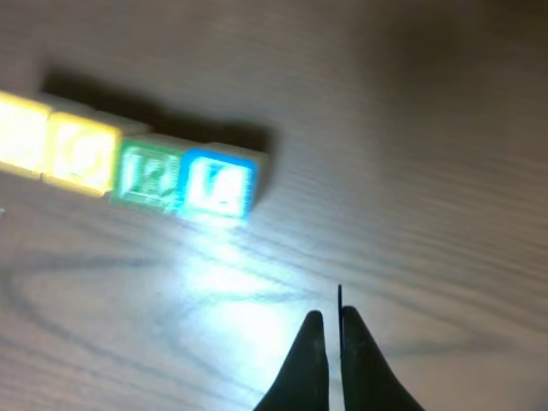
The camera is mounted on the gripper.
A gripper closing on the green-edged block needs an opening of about 2.7cm.
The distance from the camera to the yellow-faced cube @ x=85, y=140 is 15.7cm.
